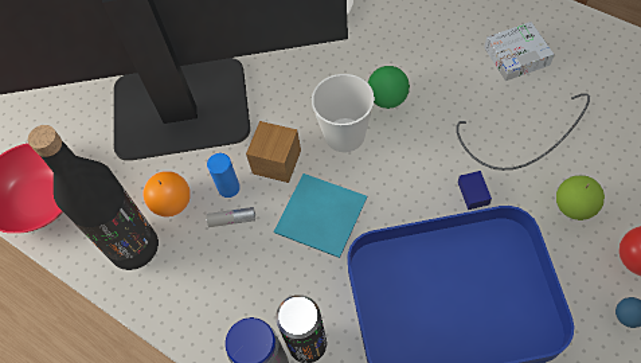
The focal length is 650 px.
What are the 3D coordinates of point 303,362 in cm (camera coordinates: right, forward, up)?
(-2.3, 85.2, -23.9)

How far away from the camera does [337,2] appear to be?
0.909m

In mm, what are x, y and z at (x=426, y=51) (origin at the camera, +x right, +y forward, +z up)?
(178, 1096, 218)

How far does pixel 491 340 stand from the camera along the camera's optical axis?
855mm

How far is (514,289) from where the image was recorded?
2.908 feet

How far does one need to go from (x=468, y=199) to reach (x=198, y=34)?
45.2 cm

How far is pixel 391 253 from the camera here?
36.39 inches

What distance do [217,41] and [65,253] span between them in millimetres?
386

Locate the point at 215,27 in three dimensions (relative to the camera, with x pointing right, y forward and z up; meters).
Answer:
(-0.147, 0.918, 0.216)

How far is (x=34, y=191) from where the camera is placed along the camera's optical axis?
101.4cm

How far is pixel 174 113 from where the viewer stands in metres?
1.031

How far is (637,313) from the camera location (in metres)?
0.824

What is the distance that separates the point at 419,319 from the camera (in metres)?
0.876

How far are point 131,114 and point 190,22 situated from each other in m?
0.235

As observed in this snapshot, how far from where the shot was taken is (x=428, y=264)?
913mm
